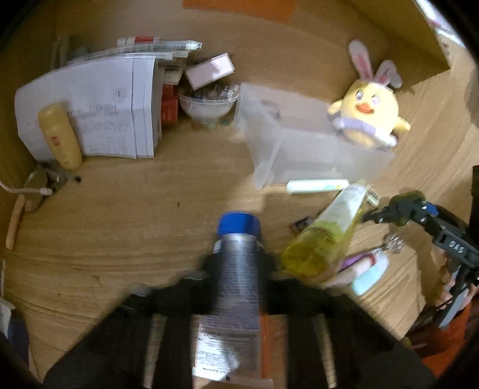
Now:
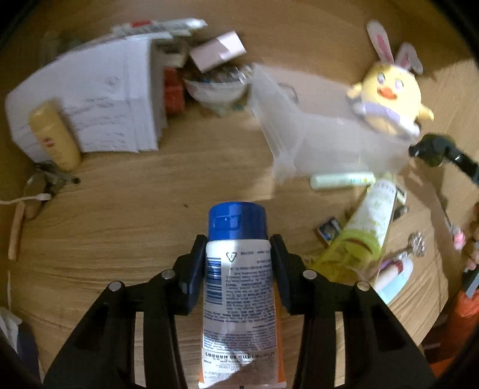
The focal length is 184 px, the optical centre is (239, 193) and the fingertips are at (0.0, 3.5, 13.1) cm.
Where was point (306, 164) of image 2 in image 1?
[284, 172]
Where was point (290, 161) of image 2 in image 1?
[269, 169]
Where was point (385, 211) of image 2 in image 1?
[353, 210]
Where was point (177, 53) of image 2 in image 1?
[176, 71]
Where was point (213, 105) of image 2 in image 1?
[203, 119]
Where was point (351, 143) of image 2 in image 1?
[327, 154]
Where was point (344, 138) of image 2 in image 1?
[320, 149]
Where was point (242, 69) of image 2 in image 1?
[231, 88]
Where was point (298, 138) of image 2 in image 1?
[277, 150]
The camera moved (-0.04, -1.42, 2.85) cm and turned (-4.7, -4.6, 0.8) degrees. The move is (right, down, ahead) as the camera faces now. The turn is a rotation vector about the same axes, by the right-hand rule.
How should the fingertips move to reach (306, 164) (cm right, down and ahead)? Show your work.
Same point in image 1: (284, 172)
Lens distortion: too large to triangulate
Depth ≈ 17.0 cm
Right of the camera ≈ 6.6 cm
Down from the camera ≈ -2.8 cm
From the fingertips = (right, down, depth) - fingertips = (6.6, -2.8, 17.0) - (0.0, 3.5, 13.1) = (6.6, -6.3, 3.9) cm
Would the fingertips close on that exact spot? no
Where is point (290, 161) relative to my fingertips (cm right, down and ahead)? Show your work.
Same point in image 1: (269, 169)
Lens distortion: too large to triangulate
Depth ≈ 15.9 cm
Right of the camera ≈ 4.6 cm
Down from the camera ≈ -2.9 cm
From the fingertips = (right, down, depth) - fingertips = (4.6, -2.9, 15.9) - (0.0, 3.5, 13.1) = (4.6, -6.4, 2.8) cm
Would the fingertips close on that exact spot? no
